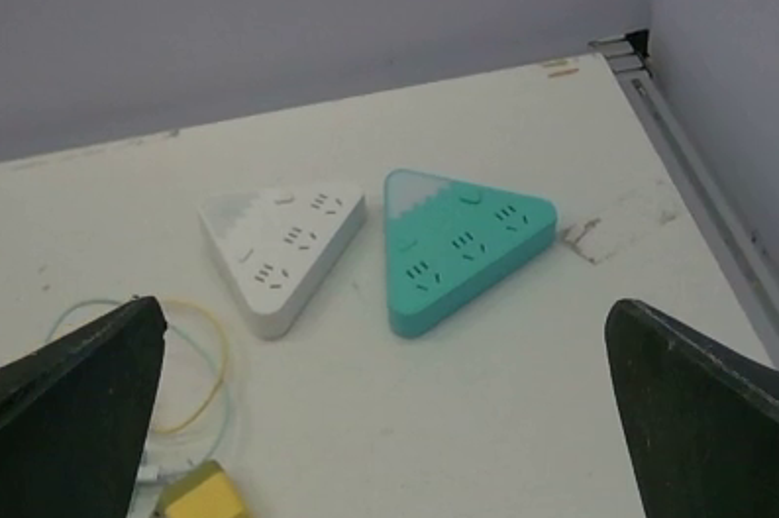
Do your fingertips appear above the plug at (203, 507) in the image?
yep
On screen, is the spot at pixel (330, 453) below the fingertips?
yep
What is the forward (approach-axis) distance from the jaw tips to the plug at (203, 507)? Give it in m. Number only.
0.079
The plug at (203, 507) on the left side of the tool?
yep
